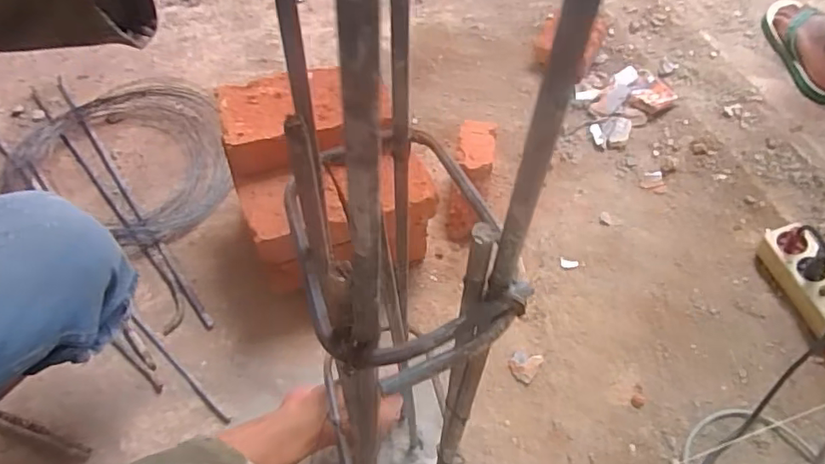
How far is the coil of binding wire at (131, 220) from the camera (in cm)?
82.3
